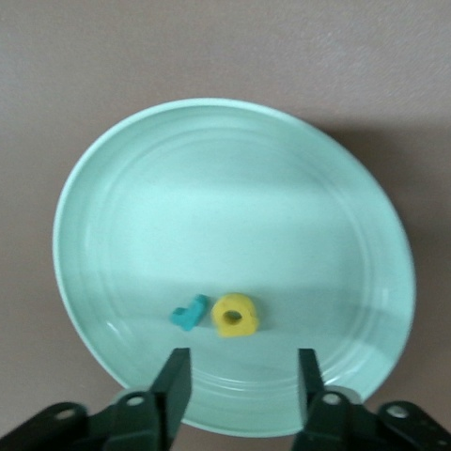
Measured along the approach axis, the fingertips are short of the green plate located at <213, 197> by four centimetres.
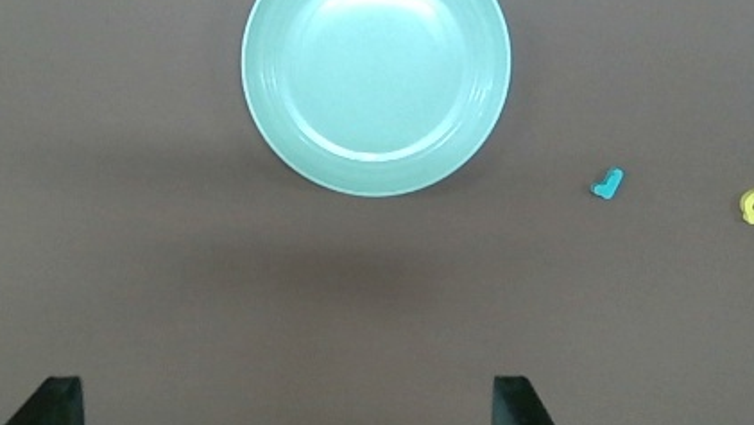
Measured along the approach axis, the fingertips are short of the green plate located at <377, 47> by thirty-seven centimetres.
